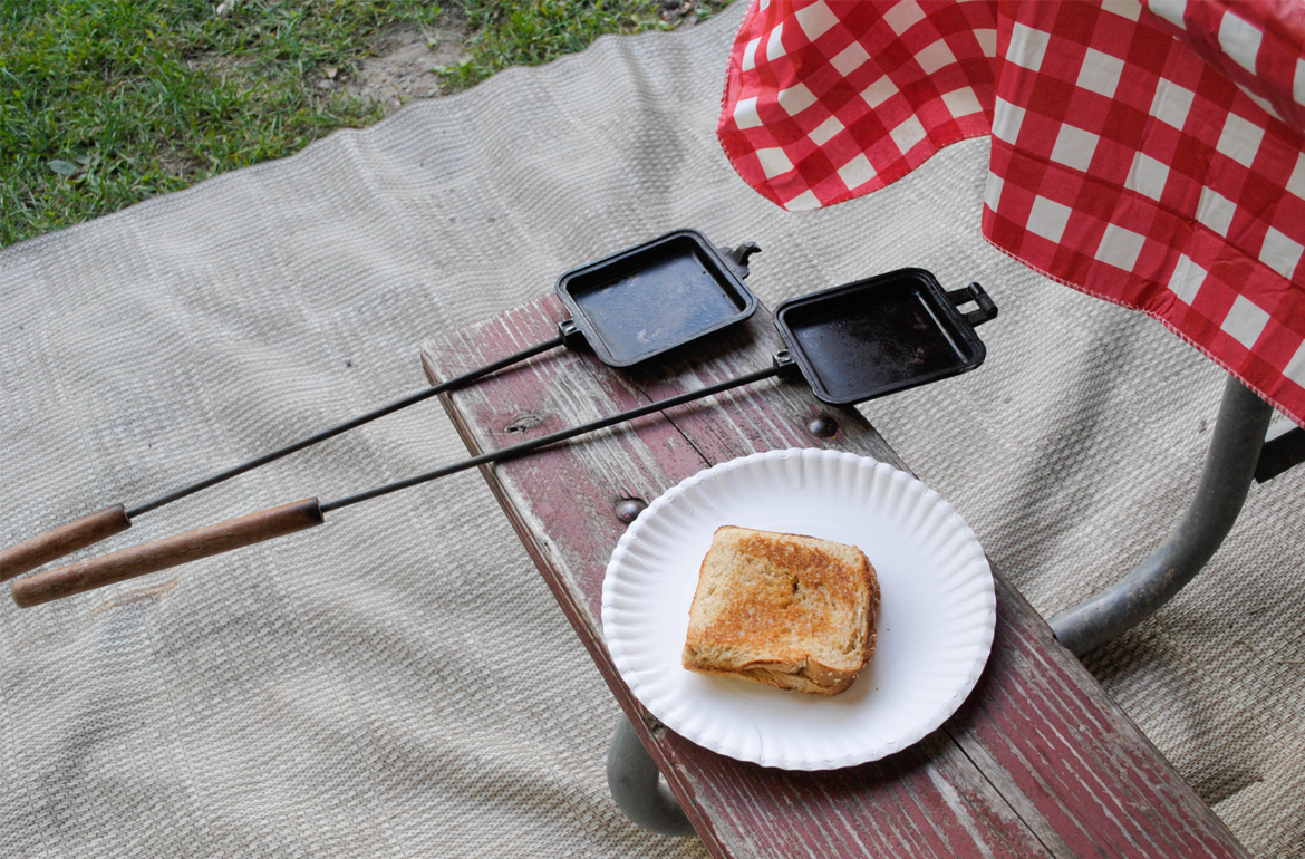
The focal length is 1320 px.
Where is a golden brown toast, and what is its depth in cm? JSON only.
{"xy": [783, 611], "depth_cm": 74.3}
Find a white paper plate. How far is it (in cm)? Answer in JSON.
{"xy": [822, 508], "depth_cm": 80.2}
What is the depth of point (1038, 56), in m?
0.717
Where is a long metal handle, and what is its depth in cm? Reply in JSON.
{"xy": [305, 509], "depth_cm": 77.4}
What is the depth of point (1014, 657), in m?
0.749
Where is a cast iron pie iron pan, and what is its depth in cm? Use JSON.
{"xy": [819, 351], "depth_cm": 89.0}
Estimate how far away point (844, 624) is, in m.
0.724
